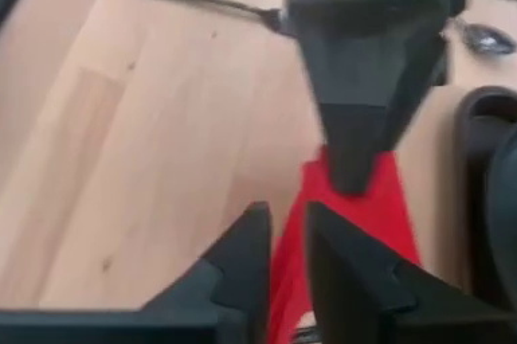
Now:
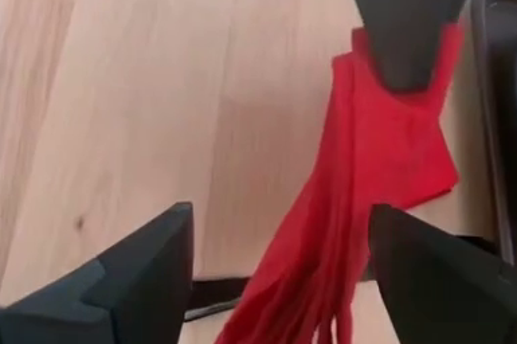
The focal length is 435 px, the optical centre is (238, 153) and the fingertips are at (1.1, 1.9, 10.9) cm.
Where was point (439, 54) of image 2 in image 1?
[374, 173]
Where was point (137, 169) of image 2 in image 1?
[160, 224]
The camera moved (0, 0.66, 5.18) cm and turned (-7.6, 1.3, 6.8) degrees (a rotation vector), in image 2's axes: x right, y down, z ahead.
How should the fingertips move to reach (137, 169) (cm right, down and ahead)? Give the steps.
Match in image 1: (160, 224)
Lens distortion: small
Without the rotation = (160, 224) rotated by (7.6, -1.3, -6.8) degrees = (156, 175)
Shift in x = 156 - 137 = 19 px
Pixels from centre = 156 - 238 = -82 px
Depth = (focal length * move right - pixels from centre * move ahead) / shift = (435 * 0 - (-82) * 5.18) / 19 = (0 - (-424.76)) / 19 = 424.76 / 19 = 22.4 cm
Right of the camera = (x - centre x) * depth / focal length = (137 - 238) * 22.4 / 435 = -5.2 cm
Down from the camera = (y - centre y) * depth / focal length = (169 - 153) * 22.4 / 435 = 0.8 cm
Offset = (right, down, depth) - fingertips = (-5.2, 0.8, 22.4) - (1.1, 1.9, 10.9) = (-6.3, -1.1, 11.5) cm
Is that point where the fingertips would close? no
